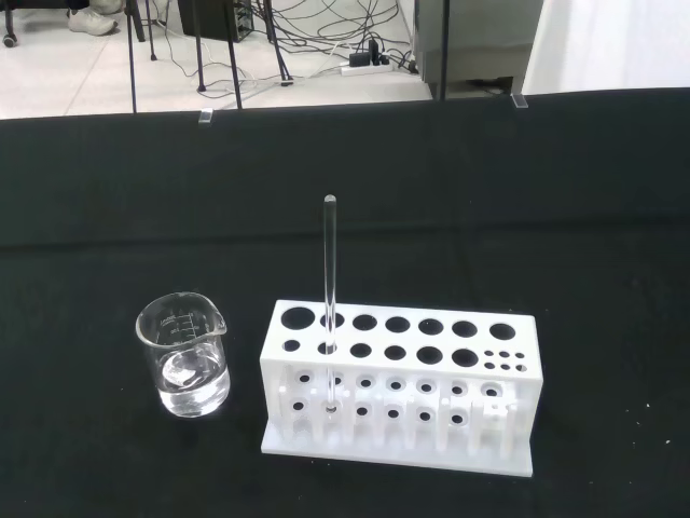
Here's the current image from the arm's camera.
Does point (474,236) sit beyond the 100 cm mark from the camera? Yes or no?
no

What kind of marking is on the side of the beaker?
White printed measurement markings

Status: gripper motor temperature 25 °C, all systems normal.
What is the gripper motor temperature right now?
The gripper motor temperature is 25 °C.

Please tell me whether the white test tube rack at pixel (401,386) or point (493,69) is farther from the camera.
point (493,69)

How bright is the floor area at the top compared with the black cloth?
Much brighter

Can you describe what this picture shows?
A glass beaker holding clear liquid sits beside a white test tube rack with a clear glass rod standing in it, on a black cloth, with cables and furniture legs on the floor behind.

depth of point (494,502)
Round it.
approximately 54 cm

